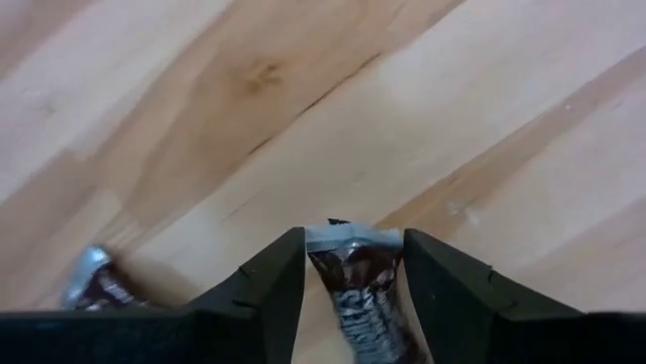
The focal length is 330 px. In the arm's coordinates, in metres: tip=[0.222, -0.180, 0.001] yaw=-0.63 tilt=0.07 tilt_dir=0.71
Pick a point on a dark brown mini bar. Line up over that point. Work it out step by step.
Dark brown mini bar: at (352, 278)
Going straight down, the gripper lands at: (356, 242)
Gap right in the image ≈ -0.001 m
Gap up in the image ≈ -0.008 m
Image right, in the arm's axes = (cos(yaw), sin(yaw)) = (cos(-0.63), sin(-0.63)) = (0.808, -0.589)
Image up, in the arm's axes = (-sin(yaw), cos(yaw)) = (0.589, 0.808)
Move = gap right × image right + gap up × image up = -0.001 × (0.808, -0.589) + (-0.008) × (0.589, 0.808) = (-0.006, -0.006) m
Target = tip + move = (0.222, -0.180) + (-0.006, -0.006) = (0.216, -0.186) m
Distance to move = √((-0.006)² + (-0.006)²) = 0.008 m
Lined up already (within 0.02 m)? 0.008 < 0.02, so yes
